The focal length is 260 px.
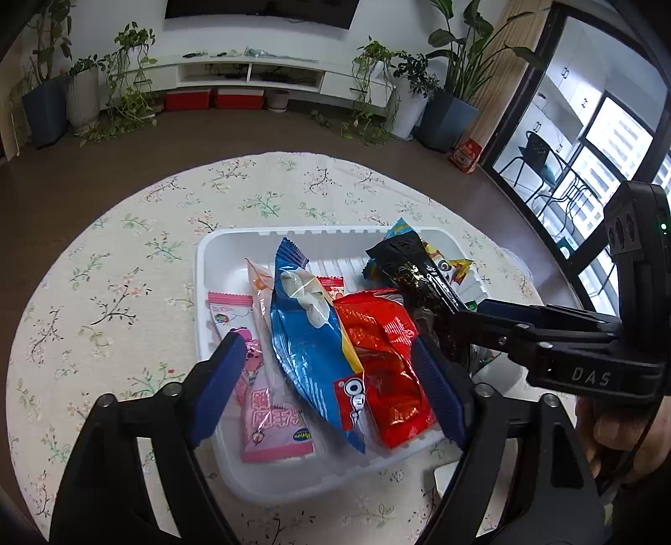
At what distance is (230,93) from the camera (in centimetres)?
138.8

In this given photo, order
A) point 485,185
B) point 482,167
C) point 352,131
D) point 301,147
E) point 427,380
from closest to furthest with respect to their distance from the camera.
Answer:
point 427,380, point 301,147, point 352,131, point 485,185, point 482,167

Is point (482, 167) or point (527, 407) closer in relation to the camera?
point (527, 407)

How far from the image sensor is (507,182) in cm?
192.2

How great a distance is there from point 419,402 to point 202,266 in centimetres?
17.5

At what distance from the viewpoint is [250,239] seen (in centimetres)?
20.5

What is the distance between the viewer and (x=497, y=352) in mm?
209

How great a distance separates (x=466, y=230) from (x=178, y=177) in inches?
16.42

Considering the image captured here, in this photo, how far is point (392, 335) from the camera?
0.161 metres

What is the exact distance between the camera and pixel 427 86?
4.793ft

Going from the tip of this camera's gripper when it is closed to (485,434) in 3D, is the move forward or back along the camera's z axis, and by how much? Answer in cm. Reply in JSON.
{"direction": "back", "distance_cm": 8.3}

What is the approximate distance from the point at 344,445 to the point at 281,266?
0.406 feet

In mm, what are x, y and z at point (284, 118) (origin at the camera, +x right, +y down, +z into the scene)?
(-287, -1017, 1534)

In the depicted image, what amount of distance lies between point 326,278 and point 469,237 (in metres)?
0.262

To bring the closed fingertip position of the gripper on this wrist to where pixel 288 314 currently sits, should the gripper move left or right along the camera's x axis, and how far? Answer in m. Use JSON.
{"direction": "left", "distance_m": 0.022}

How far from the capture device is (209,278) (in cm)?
17.3

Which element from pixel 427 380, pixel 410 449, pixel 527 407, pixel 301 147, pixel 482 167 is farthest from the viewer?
pixel 482 167

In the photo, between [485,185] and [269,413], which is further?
[485,185]

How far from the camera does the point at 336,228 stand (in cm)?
23.2

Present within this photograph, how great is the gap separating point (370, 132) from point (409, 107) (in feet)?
1.307

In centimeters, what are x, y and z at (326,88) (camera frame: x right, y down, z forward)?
(-0.2, -119.2, 141.3)

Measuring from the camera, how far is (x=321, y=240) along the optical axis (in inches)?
9.04

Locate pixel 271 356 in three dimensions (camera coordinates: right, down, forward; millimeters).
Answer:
(-34, 54, 149)

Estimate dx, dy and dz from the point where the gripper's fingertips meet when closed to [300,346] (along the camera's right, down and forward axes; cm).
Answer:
(-1.5, 1.0, 1.5)

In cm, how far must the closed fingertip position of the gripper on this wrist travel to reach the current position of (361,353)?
4.0

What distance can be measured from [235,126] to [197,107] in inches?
17.77

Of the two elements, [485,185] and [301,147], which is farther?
[485,185]
